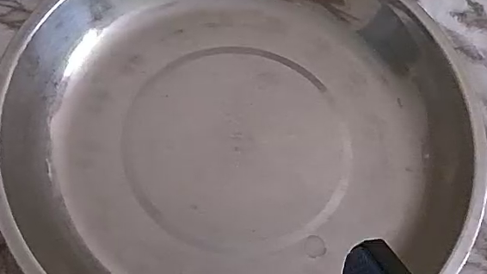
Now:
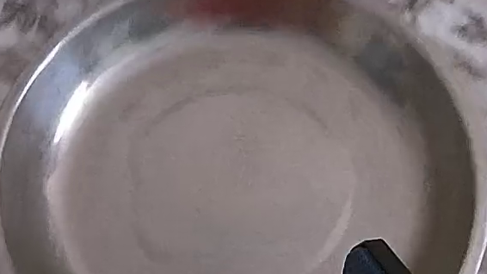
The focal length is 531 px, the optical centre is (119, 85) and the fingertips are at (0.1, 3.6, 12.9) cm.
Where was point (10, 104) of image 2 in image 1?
[13, 51]
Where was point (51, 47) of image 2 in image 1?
out of view
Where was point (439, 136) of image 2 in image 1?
[439, 114]
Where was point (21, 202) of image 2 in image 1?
[21, 150]
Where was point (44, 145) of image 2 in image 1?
[47, 93]
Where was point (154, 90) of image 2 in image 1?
[159, 45]
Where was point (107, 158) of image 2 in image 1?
[108, 110]
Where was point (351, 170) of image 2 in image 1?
[350, 139]
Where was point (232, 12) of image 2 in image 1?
out of view
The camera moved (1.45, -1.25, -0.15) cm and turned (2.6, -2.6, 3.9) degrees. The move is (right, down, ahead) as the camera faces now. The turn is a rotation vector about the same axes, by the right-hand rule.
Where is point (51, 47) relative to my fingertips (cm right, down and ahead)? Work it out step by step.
Same point in image 1: out of view, so can't triangulate
Depth by eye ≈ 27.8 cm
Right of the camera = (x − centre x) × depth / focal length = (51 − 119) × 27.8 / 531 = -3.6 cm
Down from the camera = (y − centre y) × depth / focal length = (47 − 85) × 27.8 / 531 = -2.0 cm
Offset = (right, down, depth) − fingertips = (-3.6, -2.0, 27.8) − (0.1, 3.6, 12.9) = (-3.7, -5.6, 14.9) cm
Would the fingertips close on that exact spot? no
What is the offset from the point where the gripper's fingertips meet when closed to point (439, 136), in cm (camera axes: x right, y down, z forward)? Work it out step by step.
Same point in image 1: (439, 114)
Lens distortion: large, but it mostly cancels out here
With the camera's turn undone = (439, 114) rotated by (-2.6, 2.6, -3.9) degrees = (476, 116)
Disparity in x = 476 − 439 = 37 px
Pixels from centre = 476 − 119 = 357 px
Depth = (focal length × move right − pixels from centre × move ahead) / disparity = (531 × 1.45 − 357 × (-0.15)) / 37 = (769.95 − (-53.55)) / 37 = 823.5 / 37 = 22.3 cm
Right of the camera ≈ 15.6 cm
Down from the camera ≈ 2.5 cm
Offset = (right, down, depth) − fingertips = (15.6, 2.5, 22.3) − (0.1, 3.6, 12.9) = (15.5, -1.1, 9.4) cm
Would the fingertips close on that exact spot? no
